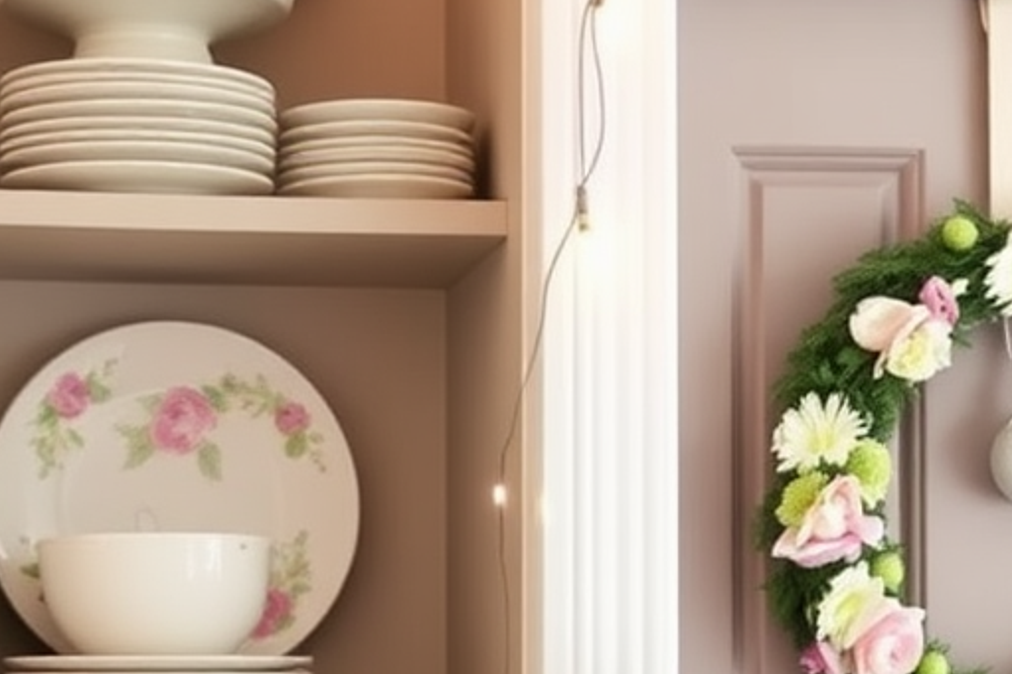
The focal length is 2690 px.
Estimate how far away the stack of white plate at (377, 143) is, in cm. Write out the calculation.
Edge pixels: (278, 148), (477, 150)
Real size ≈ 18.6 cm
Size in pixels = √((477 − 278)² + (150 − 148)²) = 199 px
Distance = focal length × real size / size in pixels = 2690 × 18.6 / 199 = 251.4 cm
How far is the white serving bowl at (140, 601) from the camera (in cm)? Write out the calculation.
Edge pixels: (41, 589), (267, 589)
Real size ≈ 21.0 cm
Size in pixels = 267 − 41 = 226 px
Distance = focal length × real size / size in pixels = 2690 × 21.0 / 226 = 250.0 cm
